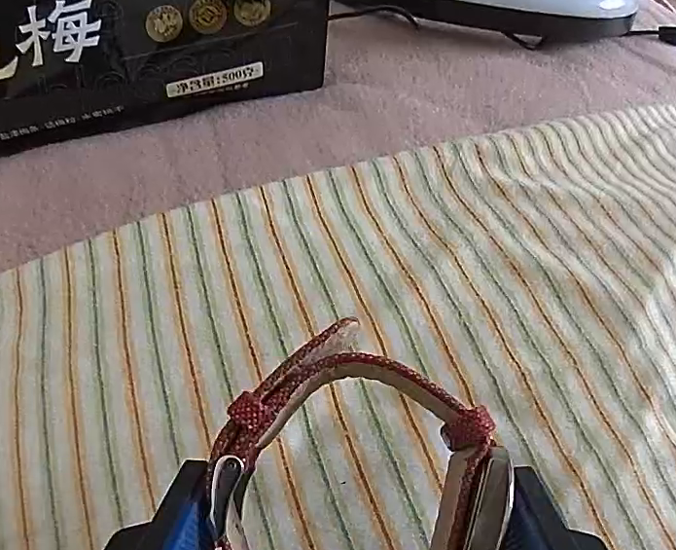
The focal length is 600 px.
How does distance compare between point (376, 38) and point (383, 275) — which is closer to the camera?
point (383, 275)

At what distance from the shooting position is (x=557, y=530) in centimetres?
9.0

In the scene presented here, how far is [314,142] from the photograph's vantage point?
0.859 feet

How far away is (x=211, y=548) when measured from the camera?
0.104 meters

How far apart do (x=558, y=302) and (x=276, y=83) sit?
17.1 centimetres

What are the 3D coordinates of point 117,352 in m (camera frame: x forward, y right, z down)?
(0.177, -0.069, 0.023)

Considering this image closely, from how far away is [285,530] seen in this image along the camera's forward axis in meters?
0.143

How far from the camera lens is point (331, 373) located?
4.71 inches

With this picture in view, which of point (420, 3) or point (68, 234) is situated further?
point (420, 3)

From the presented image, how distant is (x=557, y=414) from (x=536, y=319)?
3.5cm

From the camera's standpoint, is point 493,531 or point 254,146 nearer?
point 493,531

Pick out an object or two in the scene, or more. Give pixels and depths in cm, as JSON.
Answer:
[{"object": "striped towel", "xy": [643, 314], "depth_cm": 19.1}, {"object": "red-strapped wristwatch", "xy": [351, 490], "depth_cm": 15.2}]

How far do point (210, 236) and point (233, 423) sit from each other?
113mm

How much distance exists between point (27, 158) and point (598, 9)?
1.116 ft

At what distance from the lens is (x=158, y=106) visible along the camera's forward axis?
267 mm

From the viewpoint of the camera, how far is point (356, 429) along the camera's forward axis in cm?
16.4

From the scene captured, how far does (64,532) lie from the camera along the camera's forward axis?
5.44 inches

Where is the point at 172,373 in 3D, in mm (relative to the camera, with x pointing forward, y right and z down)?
(173, -50, 29)
